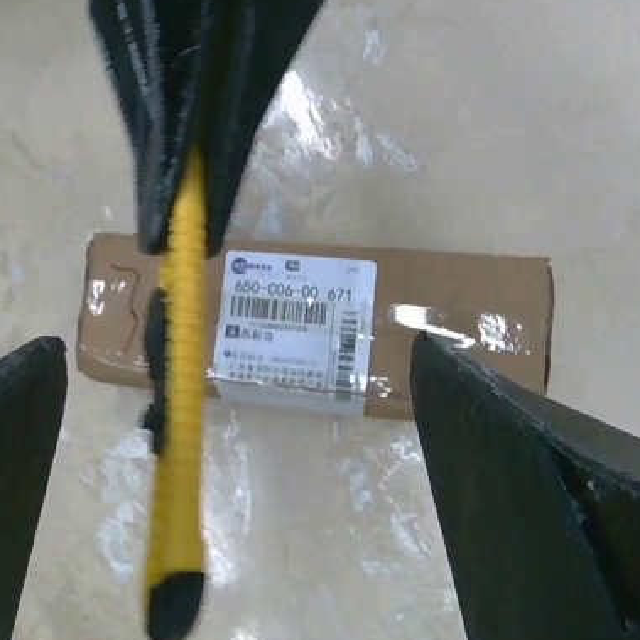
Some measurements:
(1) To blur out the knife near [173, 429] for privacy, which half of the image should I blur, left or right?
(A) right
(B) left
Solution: B
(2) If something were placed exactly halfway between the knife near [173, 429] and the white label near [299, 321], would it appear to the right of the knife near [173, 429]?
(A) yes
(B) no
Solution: A
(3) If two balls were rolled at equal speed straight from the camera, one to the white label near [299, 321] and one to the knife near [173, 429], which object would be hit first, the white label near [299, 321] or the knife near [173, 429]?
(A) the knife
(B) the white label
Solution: A
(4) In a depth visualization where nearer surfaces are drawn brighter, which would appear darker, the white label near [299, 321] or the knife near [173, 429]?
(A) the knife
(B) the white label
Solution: B
